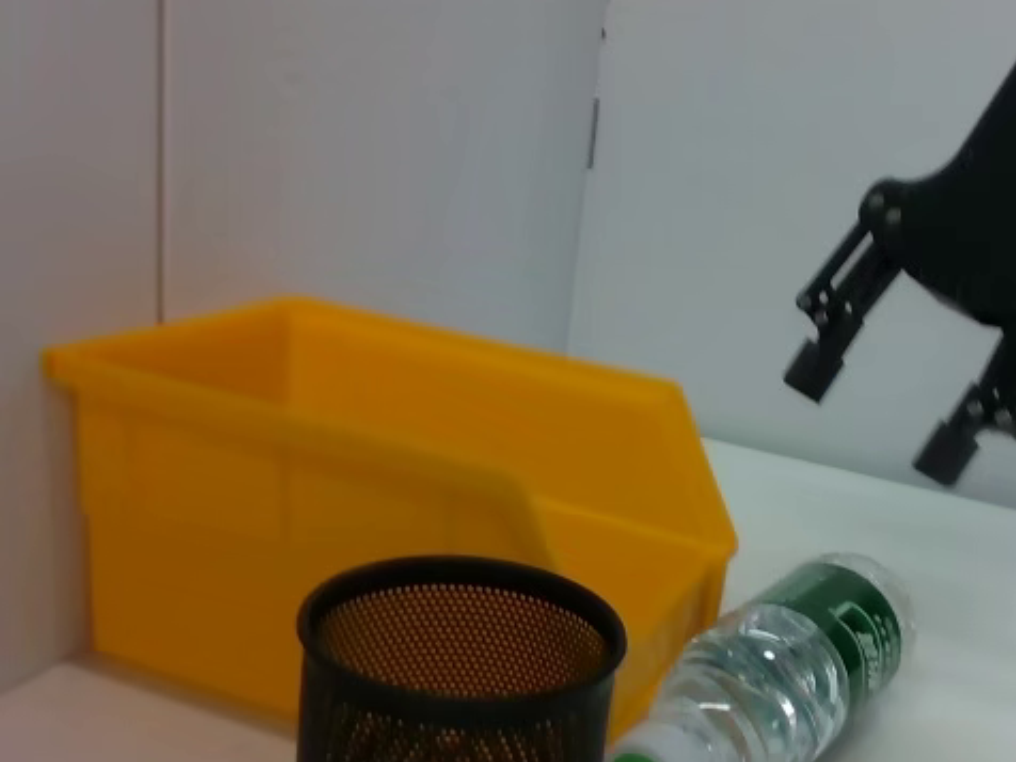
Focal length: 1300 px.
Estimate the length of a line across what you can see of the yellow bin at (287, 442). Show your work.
Real size ≈ 24.1 cm
Edges: (82, 498), (730, 527)
Apparent size = sqrt((730 - 82)^2 + (527 - 498)^2) = 649 px
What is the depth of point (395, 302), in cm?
66.0
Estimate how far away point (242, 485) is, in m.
0.439
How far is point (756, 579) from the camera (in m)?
0.648
